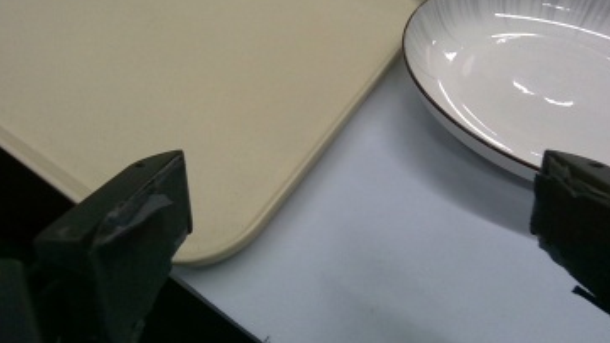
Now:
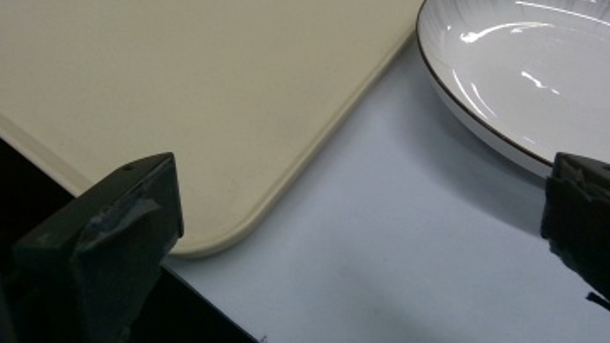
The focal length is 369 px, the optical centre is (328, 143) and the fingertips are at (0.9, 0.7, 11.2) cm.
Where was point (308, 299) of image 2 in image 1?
[308, 301]
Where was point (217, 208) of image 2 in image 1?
[220, 219]
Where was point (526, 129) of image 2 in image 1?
[514, 134]
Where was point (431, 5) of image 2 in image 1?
[417, 21]
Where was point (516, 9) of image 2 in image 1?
[499, 21]
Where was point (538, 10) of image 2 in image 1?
[520, 21]
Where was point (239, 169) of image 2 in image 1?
[240, 182]
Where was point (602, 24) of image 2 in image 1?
[581, 31]
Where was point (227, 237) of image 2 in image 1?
[230, 245]
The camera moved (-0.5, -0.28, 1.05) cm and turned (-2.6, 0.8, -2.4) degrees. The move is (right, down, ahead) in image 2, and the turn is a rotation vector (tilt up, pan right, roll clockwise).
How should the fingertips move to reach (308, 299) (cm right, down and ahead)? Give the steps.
In image 1: (308, 301)
Lens distortion: small
Corrected for the turn = (308, 301) rotated by (2.6, -0.8, 2.4) degrees = (297, 281)
Shift in y = 281 − 299 = -18 px
Pixels from centre = 281 − 143 = 138 px
Depth = (focal length × move down − pixels from centre × move ahead) / shift = (369 × (-0.28) − 138 × 1.05) / (-18) = (-103.32 − 144.9) / (-18) = -248.22 / (-18) = 13.8 cm
Right of the camera = (x − centre x) × depth / focal length = (308 − 328) × 13.8 / 369 = -0.7 cm
Down from the camera = (y − centre y) × depth / focal length = (299 − 143) × 13.8 / 369 = 5.8 cm
Offset = (right, down, depth) − fingertips = (-0.7, 5.8, 13.8) − (0.9, 0.7, 11.2) = (-1.6, 5.1, 2.6) cm
Is that point where the fingertips would close? no
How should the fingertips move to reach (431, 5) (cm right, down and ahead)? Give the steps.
In image 1: (417, 21)
Lens distortion: small
Corrected for the turn = (417, 21) rotated by (2.6, -0.8, 2.4) degrees = (418, 6)
Shift in x = 418 − 431 = -13 px
Pixels from centre = 418 − 328 = 90 px
Depth = (focal length × move right − pixels from centre × move ahead) / shift = (369 × (-0.5) − 90 × 1.05) / (-13) = (-184.5 − 94.5) / (-13) = -279 / (-13) = 21.5 cm
Right of the camera = (x − centre x) × depth / focal length = (431 − 328) × 21.5 / 369 = 6.0 cm
Down from the camera = (y − centre y) × depth / focal length = (5 − 143) × 21.5 / 369 = -8.0 cm
Offset = (right, down, depth) − fingertips = (6.0, -8.0, 21.5) − (0.9, 0.7, 11.2) = (5.1, -8.7, 10.3) cm
Is that point where the fingertips would close? no
